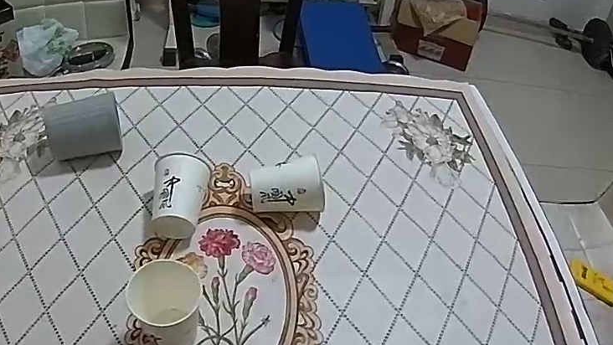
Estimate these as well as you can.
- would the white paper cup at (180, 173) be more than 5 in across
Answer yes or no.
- No
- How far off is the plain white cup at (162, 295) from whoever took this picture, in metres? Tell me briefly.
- Along the camera's viewing axis, the plain white cup at (162, 295) is 0.514 m out.
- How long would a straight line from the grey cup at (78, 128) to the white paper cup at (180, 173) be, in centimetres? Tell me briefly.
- Straight-line distance, the grey cup at (78, 128) to the white paper cup at (180, 173): 17.4 cm.
